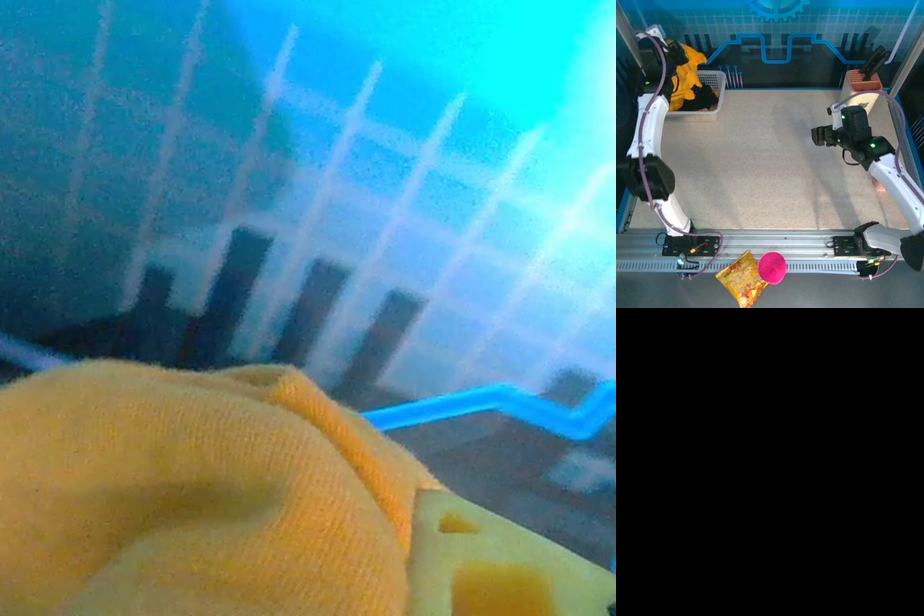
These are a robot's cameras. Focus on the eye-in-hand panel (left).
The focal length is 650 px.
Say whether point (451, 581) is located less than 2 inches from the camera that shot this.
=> No.
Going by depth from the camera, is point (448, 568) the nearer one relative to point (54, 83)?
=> Yes.
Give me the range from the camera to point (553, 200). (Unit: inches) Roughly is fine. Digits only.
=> 11
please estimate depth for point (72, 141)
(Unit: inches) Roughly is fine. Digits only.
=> 13
